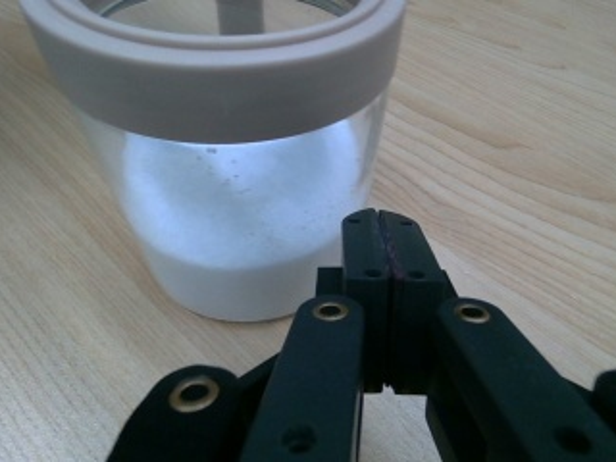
### I want the one farther from the camera, the surface at (139, 33) or the surface at (104, 307).
the surface at (104, 307)

### What depth does the camera see the surface at (101, 330) at in millimeters? No need to be exact. Write numbers in words.
one hundred thirty-six millimetres

### Do you think the surface at (430, 226) or the surface at (197, 268) is closer to the camera?
the surface at (197, 268)

### Is the distance from the camera to the surface at (301, 360) smaller than the distance from the camera to the surface at (76, 301)?
yes

### If I drew a straight line from the surface at (104, 307) to the surface at (197, 268), how long would it be in millimeters? No need to be exact. Write numbers in words.
forty-six millimetres

### What is the true 3D distance from the surface at (301, 360) to the surface at (101, 330) in millimeters? No need to be exact. Write numbers in words.
ninety-eight millimetres

